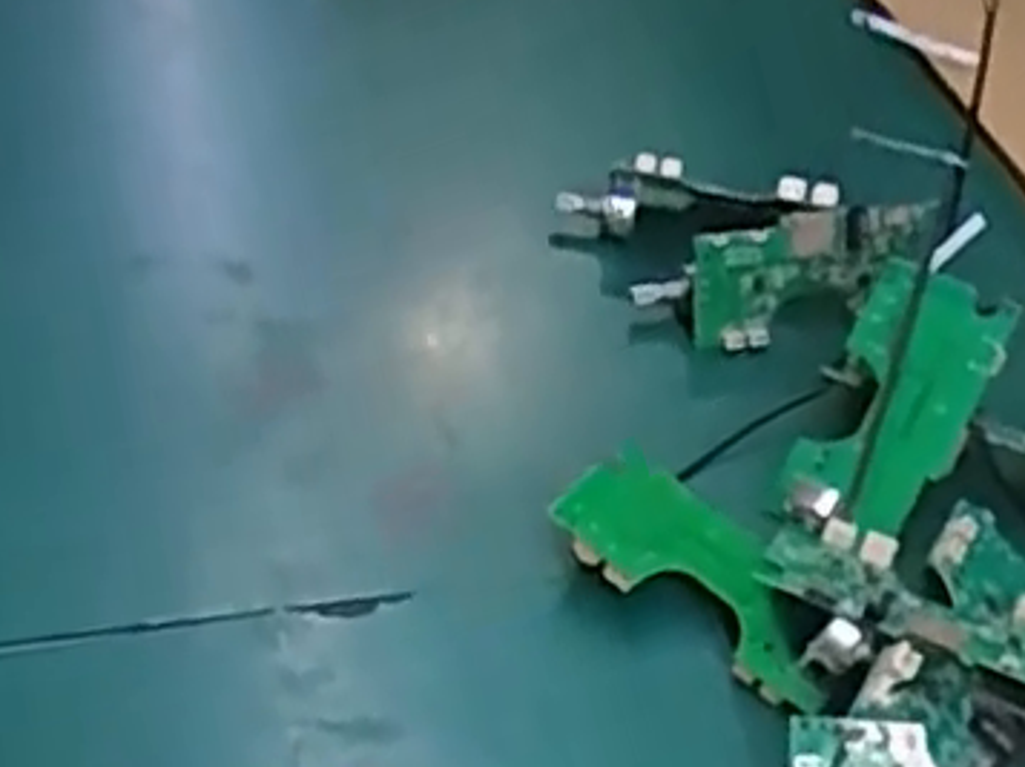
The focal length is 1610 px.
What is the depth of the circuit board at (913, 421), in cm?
45.7
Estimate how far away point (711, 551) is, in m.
0.425
